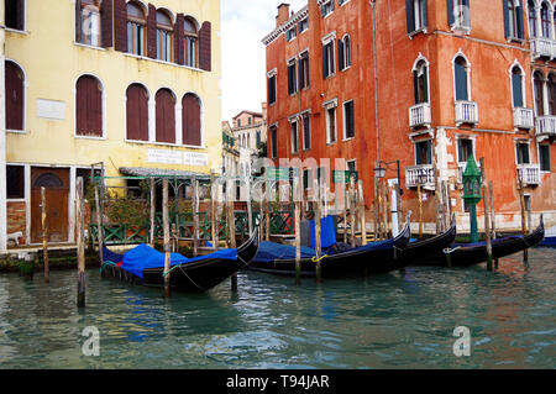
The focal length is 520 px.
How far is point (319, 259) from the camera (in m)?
9.242
